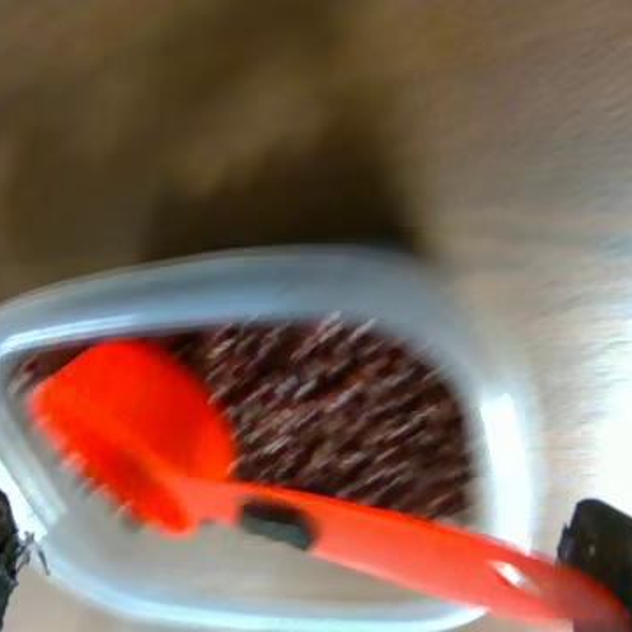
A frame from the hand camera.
Robot, how far forward along the approach axis is the orange scoop from your fingertips?
A: 6.3 in
B: 2.2 in
C: 10.7 in
D: 3.7 in
Answer:
B
Is the orange scoop positioned to the left or right of the gripper in this frame?
A: right
B: left
Answer:
B
